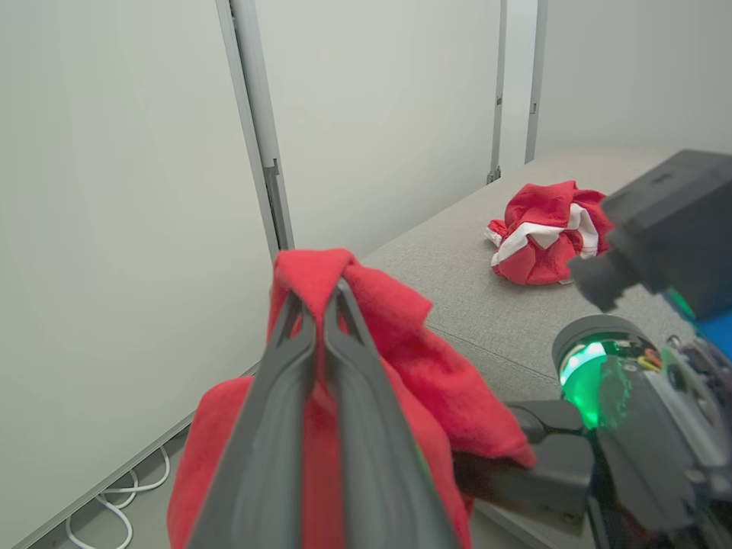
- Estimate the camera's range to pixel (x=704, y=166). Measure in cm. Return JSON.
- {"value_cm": 8.2}
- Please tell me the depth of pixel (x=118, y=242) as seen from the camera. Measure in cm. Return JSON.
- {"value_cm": 52.6}
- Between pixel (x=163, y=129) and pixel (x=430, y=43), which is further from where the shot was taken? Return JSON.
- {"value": "pixel (x=430, y=43)"}
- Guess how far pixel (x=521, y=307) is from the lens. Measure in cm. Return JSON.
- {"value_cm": 45.9}
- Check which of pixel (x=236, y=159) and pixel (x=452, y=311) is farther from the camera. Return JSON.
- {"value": "pixel (x=236, y=159)"}
